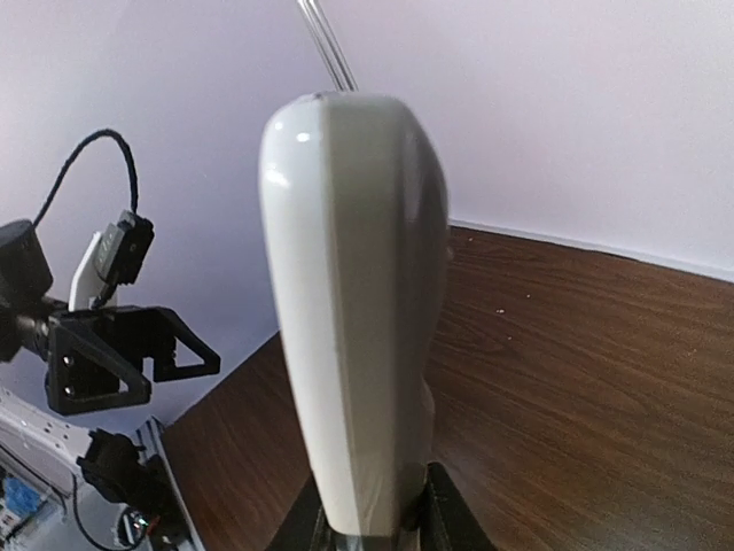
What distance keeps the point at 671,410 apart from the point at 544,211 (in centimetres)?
40.4

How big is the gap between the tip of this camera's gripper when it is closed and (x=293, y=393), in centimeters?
52.1

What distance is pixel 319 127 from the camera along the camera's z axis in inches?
1.61

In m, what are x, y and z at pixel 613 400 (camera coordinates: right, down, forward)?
(0.267, 0.141, 0.359)

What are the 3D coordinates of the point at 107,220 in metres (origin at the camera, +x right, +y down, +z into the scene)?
(-0.447, -0.088, 0.547)

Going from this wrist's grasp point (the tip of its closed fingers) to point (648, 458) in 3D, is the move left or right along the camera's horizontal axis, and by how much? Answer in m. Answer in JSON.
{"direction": "right", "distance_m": 0.273}

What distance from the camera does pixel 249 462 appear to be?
493 mm

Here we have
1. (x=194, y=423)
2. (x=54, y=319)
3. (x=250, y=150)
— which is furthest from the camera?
(x=250, y=150)

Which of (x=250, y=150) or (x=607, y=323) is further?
(x=250, y=150)

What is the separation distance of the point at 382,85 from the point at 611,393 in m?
0.668

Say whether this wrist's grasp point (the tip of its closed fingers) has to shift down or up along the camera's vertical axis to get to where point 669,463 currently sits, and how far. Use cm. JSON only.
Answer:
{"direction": "down", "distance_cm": 13.2}

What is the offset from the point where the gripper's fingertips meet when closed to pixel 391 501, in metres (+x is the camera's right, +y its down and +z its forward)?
(0.002, -0.015, -0.032)

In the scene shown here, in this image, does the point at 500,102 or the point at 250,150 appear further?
the point at 250,150

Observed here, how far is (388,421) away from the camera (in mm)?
53

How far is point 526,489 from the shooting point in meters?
0.328

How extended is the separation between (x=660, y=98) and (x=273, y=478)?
2.304 feet

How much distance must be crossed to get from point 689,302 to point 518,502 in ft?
1.124

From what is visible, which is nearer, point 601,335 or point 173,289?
point 601,335

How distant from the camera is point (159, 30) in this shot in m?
0.518

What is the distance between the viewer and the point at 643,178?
444 mm

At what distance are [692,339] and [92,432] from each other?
791 mm

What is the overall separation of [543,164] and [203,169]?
22.85 inches

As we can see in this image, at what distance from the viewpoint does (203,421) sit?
59.6 centimetres

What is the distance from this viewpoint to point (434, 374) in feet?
1.648

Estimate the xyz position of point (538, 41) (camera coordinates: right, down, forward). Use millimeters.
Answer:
(230, -321, 441)

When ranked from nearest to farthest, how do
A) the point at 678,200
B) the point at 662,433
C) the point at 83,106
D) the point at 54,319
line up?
the point at 54,319, the point at 662,433, the point at 678,200, the point at 83,106

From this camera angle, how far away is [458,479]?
1.213ft
